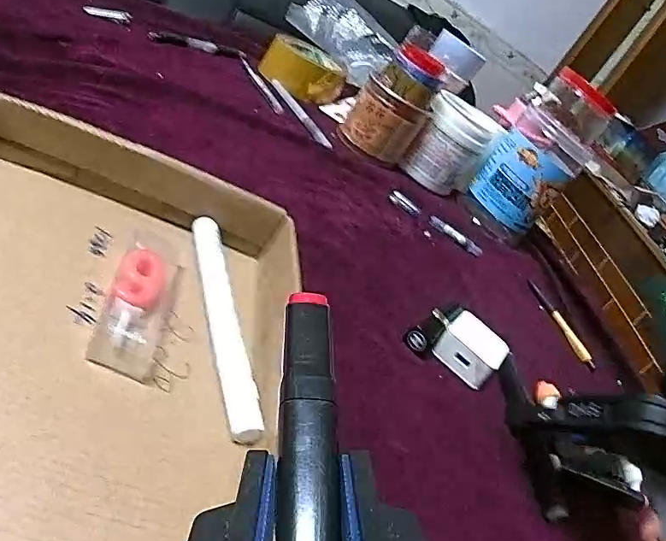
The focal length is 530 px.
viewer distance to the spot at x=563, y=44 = 180.1 centimetres.
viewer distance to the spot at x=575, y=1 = 168.1 centimetres.
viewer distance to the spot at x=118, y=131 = 35.2 centimetres.
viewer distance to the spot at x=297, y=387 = 12.4 centimetres.
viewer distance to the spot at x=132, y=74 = 42.5 centimetres.
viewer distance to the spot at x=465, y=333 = 36.2 centimetres.
